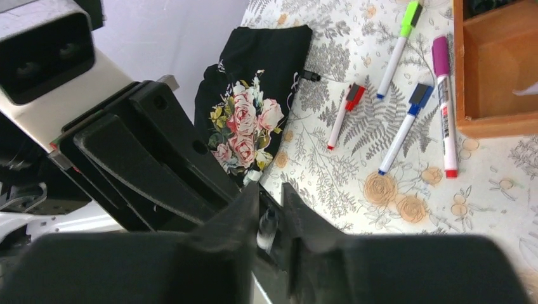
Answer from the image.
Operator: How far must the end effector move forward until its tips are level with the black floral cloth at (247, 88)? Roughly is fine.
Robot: 320 mm.
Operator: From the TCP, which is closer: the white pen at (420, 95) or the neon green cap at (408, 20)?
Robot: The white pen.
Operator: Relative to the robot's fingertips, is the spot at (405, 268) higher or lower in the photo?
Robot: Lower.
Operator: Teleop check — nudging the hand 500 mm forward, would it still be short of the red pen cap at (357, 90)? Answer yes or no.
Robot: No.
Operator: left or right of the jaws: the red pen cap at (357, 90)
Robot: Right.
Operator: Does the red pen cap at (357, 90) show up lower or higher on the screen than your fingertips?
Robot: Higher.
